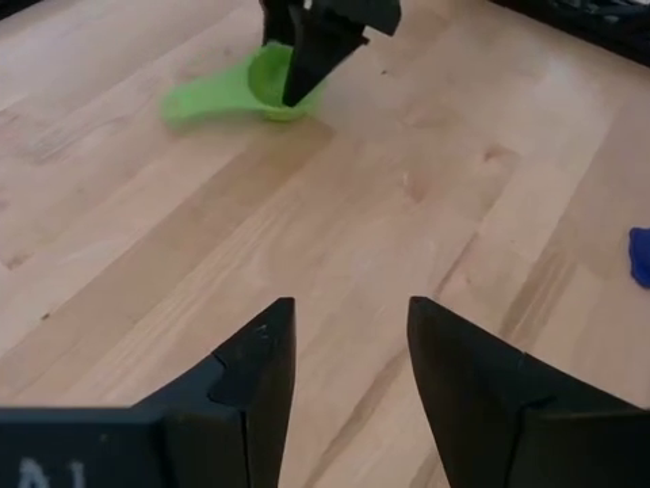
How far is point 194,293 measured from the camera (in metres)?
0.295

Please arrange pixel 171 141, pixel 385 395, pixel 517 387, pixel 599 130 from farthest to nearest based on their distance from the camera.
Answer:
pixel 599 130 > pixel 171 141 > pixel 385 395 > pixel 517 387

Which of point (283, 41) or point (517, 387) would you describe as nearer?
point (517, 387)

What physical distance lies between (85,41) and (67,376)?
335 millimetres

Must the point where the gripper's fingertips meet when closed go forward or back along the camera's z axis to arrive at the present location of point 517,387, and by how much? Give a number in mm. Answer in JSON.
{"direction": "back", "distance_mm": 45}

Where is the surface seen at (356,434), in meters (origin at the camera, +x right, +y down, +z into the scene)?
(0.019, 0.112, 0.257)

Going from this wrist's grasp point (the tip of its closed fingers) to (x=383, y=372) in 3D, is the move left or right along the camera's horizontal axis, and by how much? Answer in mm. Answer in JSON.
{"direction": "right", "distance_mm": 30}

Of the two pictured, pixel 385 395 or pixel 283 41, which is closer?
pixel 385 395

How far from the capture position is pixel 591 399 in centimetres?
6.1

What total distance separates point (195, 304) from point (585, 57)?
470mm

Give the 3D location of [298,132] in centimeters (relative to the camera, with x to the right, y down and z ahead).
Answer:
(-2.3, -9.7, 38.1)

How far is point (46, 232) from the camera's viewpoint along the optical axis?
1.020 ft

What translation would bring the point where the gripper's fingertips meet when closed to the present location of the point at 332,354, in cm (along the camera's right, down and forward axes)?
(-0.3, 5.1, 17.1)

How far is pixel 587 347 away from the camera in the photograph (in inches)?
11.72

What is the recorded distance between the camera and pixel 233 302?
0.294 m

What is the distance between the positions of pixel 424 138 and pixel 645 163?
0.651 ft

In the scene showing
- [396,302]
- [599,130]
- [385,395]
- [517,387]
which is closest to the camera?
[517,387]

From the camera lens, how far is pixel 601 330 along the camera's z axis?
12.03 inches

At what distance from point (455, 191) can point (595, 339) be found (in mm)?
145

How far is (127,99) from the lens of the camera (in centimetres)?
38.7

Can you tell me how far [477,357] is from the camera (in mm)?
74

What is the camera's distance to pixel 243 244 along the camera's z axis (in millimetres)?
318

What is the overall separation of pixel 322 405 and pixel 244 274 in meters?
0.103

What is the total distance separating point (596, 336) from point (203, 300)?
0.884 ft

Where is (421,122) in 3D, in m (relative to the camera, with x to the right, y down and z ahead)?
(0.087, -0.109, 0.398)

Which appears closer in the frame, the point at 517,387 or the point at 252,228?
the point at 517,387

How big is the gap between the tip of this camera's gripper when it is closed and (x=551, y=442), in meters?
0.059
